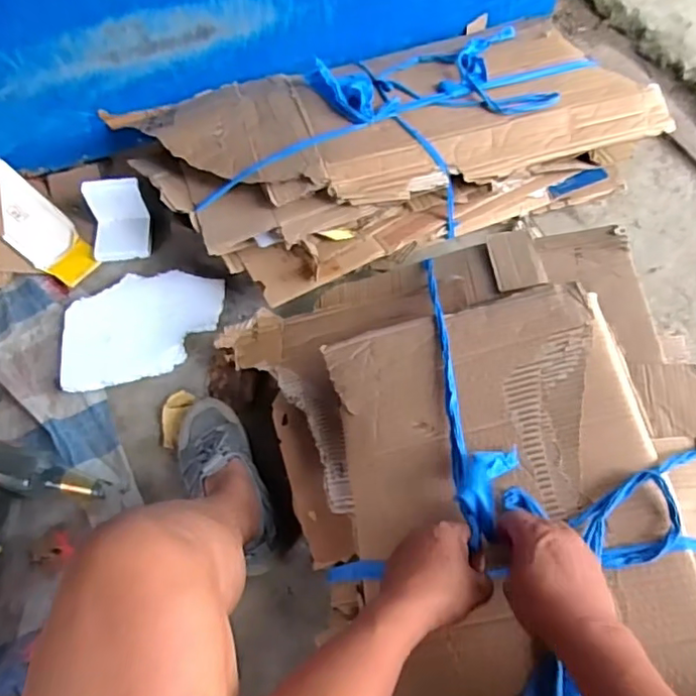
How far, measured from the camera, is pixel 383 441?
2.352ft

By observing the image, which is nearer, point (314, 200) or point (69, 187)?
point (314, 200)

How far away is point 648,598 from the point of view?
58.2cm

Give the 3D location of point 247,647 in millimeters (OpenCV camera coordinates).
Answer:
(-137, 408, 812)

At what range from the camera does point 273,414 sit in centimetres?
86.7

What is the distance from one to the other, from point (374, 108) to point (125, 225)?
52.5 cm

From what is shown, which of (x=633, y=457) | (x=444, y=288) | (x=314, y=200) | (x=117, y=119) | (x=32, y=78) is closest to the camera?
(x=633, y=457)

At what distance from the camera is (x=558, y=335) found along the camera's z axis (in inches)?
28.11

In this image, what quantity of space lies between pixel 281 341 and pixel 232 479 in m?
0.226

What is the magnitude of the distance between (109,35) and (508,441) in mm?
958

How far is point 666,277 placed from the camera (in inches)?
40.65

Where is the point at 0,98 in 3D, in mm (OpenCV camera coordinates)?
(-632, -454, 1082)

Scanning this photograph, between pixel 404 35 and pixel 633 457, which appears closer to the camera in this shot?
pixel 633 457

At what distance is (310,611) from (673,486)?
49.8 cm

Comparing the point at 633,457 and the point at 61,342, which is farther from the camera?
the point at 61,342

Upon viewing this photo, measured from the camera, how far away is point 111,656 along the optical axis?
31.8cm

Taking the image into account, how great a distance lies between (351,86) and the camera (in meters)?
1.024

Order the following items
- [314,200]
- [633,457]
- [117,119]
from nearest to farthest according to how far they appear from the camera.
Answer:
1. [633,457]
2. [314,200]
3. [117,119]

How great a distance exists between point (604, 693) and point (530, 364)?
1.239ft

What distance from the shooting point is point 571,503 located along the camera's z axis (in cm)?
63.2

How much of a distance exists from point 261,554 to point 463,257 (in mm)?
522

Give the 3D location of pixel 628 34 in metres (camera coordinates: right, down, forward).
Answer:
(0.627, -0.699, 1.329)

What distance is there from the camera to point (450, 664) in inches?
23.56
